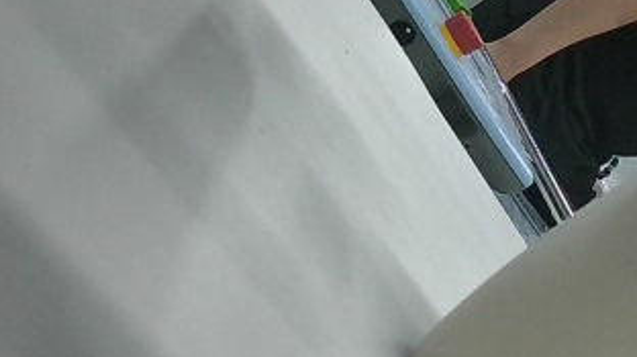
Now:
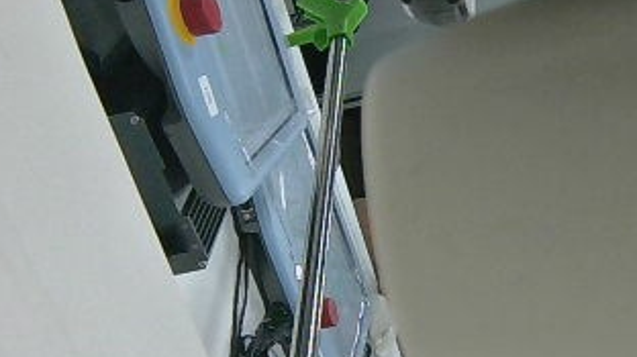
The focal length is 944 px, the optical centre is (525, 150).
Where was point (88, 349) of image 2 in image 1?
hidden
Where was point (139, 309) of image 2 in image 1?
hidden
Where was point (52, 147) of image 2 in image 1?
[466, 177]
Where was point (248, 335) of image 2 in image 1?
hidden
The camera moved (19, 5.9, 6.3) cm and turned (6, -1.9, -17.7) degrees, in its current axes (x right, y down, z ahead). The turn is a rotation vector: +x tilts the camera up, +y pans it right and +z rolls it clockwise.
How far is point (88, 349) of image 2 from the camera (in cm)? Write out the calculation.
Same point in image 1: hidden, so can't triangulate
Depth by eye ≈ 42.4 cm
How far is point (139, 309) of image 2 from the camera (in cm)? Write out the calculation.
Same point in image 1: hidden, so can't triangulate
Depth by eye ≈ 47.7 cm
